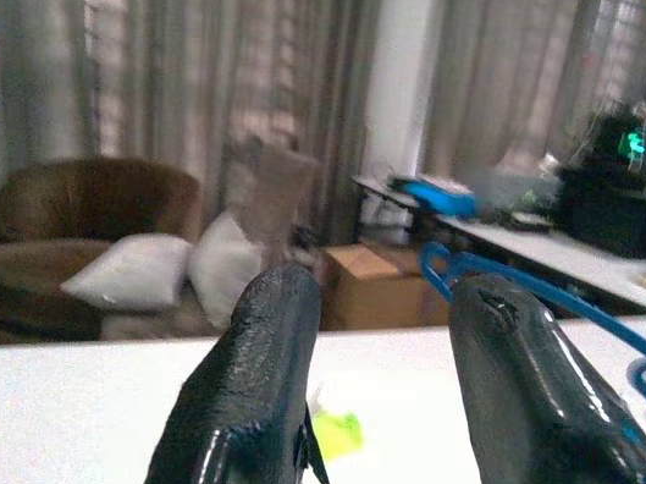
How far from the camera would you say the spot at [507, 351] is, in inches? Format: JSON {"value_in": 2.8}
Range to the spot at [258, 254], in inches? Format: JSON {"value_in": 49.1}
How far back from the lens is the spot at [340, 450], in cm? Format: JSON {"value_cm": 44.3}
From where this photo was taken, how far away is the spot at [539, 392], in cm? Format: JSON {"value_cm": 6.5}
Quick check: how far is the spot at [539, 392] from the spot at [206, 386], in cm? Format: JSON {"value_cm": 4.4}
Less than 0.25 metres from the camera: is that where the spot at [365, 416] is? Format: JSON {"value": false}
